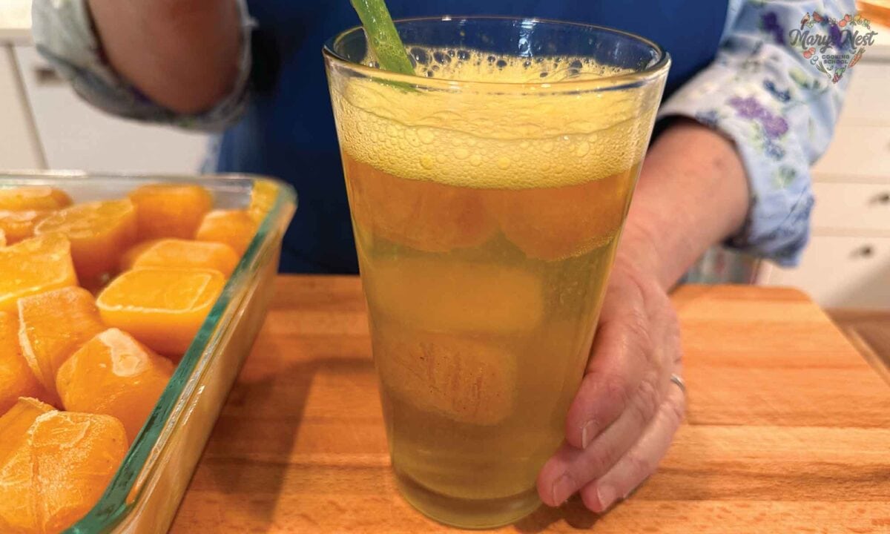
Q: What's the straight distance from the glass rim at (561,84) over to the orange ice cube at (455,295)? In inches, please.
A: Approx. 2.6 inches
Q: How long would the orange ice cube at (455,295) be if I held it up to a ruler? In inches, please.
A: Approx. 2.0 inches
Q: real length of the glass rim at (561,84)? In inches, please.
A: Approx. 3.4 inches
